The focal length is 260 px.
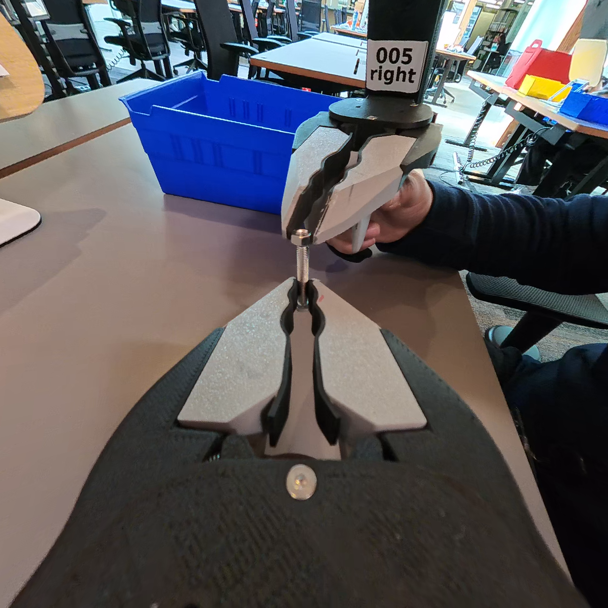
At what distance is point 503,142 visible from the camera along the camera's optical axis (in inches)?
140.73

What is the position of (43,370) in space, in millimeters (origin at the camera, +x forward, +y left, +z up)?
(178, 181, -47)

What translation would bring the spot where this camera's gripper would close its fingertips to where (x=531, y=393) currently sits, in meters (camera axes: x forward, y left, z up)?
(0.166, -0.285, -0.126)

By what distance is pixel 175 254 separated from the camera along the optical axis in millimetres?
271

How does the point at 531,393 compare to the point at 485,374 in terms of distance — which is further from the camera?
the point at 531,393

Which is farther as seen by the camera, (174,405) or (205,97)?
(205,97)

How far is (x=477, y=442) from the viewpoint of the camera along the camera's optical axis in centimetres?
6.0

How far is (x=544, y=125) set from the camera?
72.01 inches

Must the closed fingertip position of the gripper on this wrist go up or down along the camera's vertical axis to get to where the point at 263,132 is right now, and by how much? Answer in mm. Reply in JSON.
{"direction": "up", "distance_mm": 162}

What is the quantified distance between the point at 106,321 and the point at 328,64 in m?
2.085

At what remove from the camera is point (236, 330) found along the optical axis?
94mm

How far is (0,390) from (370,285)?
305 mm

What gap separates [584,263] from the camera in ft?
0.917

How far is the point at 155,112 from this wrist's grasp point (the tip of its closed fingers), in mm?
262

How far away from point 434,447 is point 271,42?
9.063 feet

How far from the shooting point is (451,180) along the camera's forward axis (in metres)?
2.612

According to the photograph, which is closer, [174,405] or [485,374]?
[174,405]

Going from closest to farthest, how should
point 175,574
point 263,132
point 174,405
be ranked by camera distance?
1. point 175,574
2. point 174,405
3. point 263,132

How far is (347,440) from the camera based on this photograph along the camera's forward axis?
0.238 ft

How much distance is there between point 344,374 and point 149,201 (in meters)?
0.363

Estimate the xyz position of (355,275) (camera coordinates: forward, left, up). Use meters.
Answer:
(0.289, -0.059, 0.032)

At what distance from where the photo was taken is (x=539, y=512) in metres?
0.161

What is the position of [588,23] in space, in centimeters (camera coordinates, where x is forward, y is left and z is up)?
(165.7, -185.0, 182.1)

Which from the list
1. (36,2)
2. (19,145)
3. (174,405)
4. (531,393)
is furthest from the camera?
(36,2)

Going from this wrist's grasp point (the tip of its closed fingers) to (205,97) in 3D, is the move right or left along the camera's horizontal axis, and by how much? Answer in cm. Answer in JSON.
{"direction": "left", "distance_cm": 15.8}

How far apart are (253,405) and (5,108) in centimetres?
33.1

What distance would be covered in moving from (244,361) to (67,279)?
24.9cm
